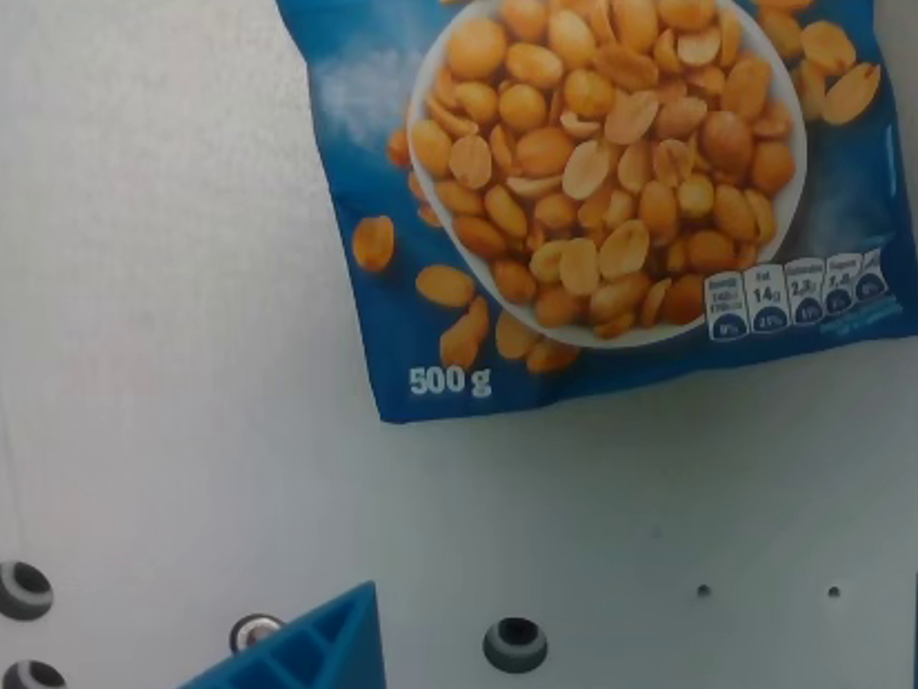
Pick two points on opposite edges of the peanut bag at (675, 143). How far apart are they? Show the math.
Real span ~ 12.9 cm
Edge pixels: (335, 199), (894, 107)
Apparent span = sqrt((894 - 335)**2 + (199 - 107)**2) = 567 px
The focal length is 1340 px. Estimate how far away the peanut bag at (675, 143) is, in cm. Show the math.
Distance from the camera = focal length * real span / apparent span = 1340 * 12.9 / 567 = 30.5 cm
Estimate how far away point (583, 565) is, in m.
0.370
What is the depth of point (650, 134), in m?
0.297
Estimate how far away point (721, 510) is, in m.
0.363
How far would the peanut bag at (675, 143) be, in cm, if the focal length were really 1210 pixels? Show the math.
Distance from the camera = focal length * real span / apparent span = 1210 * 12.9 / 567 = 27.5 cm
